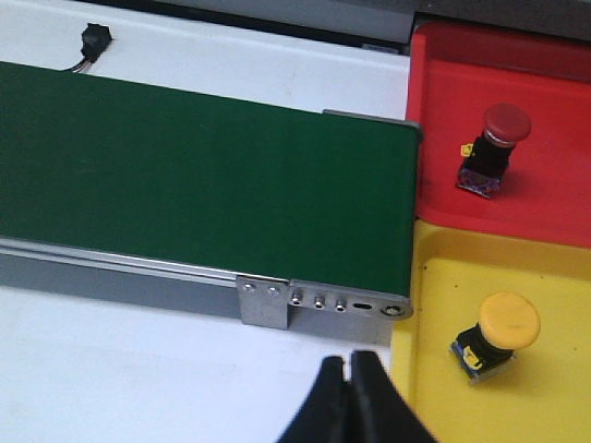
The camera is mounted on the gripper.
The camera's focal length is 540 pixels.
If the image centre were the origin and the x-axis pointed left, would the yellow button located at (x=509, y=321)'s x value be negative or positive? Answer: negative
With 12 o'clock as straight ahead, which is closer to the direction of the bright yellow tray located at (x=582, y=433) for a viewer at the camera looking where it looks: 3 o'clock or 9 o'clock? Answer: 3 o'clock
